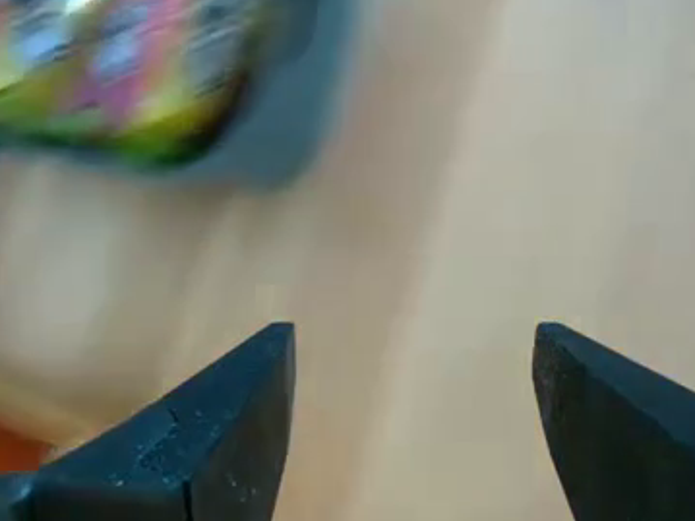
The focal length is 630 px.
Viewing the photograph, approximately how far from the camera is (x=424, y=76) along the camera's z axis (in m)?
0.261

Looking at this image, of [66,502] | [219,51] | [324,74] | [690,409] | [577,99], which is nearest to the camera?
[66,502]

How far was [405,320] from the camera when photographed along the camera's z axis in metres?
0.249

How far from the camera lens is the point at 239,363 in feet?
0.290

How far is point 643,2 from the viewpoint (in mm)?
238

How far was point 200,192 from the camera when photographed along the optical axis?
286mm

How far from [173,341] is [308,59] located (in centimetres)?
14.0

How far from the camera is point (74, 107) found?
0.624 feet

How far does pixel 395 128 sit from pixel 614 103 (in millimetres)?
86

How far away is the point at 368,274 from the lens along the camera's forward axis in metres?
0.257

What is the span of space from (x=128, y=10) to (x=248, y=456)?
15.8 centimetres

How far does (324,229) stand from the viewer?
26.5 centimetres

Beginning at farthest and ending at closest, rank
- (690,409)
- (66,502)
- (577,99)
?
(577,99) → (690,409) → (66,502)

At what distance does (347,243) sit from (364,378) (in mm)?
55

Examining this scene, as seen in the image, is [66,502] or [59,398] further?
[59,398]

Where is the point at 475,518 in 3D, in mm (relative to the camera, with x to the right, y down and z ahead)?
(47, 94, 231)

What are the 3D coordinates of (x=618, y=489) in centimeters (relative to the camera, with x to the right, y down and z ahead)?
(3.4, 2.9, 7.9)

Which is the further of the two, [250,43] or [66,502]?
[250,43]

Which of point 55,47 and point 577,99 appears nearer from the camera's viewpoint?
point 55,47

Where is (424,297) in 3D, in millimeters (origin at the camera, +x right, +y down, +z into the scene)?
(31, 14, 248)

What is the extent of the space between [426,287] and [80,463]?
0.196 m

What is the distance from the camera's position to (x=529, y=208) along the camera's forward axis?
24.1 cm

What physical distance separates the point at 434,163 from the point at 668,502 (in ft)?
0.649
